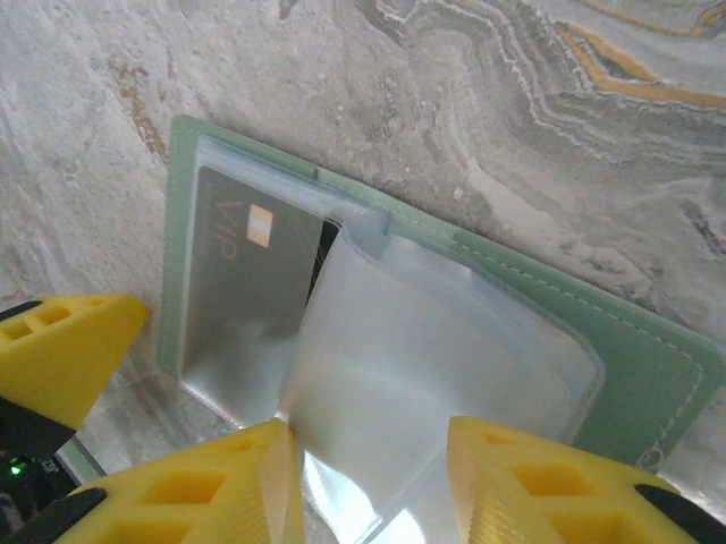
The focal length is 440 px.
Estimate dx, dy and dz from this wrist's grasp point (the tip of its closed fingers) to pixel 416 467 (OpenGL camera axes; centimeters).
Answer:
(1.2, -1.2, -1.3)

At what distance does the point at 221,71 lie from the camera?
0.143 meters

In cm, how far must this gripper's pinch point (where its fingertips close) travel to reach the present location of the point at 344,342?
2.4

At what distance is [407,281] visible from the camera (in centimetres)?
10.0

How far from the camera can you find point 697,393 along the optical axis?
0.086m

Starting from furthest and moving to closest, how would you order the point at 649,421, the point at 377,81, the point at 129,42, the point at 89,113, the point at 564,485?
1. the point at 89,113
2. the point at 129,42
3. the point at 377,81
4. the point at 649,421
5. the point at 564,485

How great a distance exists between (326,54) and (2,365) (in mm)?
154

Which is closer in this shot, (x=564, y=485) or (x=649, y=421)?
(x=564, y=485)

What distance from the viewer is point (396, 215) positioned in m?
0.116

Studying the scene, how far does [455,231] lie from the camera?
0.108 meters

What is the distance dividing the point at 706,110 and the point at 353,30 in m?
0.080

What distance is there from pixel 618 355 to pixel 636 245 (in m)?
0.024

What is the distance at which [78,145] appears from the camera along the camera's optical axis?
202 millimetres

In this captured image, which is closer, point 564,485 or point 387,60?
point 564,485

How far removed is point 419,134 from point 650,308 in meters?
0.064

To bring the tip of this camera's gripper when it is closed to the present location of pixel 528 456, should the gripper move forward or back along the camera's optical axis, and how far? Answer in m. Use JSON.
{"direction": "back", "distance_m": 0.021}

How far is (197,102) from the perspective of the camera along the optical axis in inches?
5.96

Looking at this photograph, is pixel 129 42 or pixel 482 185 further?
pixel 129 42

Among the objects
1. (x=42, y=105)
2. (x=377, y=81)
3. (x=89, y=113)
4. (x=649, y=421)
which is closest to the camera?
(x=649, y=421)

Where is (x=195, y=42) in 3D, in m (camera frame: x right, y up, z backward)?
(-0.056, 0.077, -0.147)

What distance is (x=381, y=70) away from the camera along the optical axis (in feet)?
0.365

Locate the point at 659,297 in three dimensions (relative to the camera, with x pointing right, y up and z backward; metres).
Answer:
(0.058, -0.005, -0.087)

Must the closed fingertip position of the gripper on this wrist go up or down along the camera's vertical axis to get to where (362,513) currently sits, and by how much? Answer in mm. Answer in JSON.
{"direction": "down", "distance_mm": 29}

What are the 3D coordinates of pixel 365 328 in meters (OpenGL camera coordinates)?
(0.000, -0.013, -0.104)

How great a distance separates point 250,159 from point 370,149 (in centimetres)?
3.9

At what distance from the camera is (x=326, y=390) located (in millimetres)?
113

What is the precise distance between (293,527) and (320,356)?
49mm
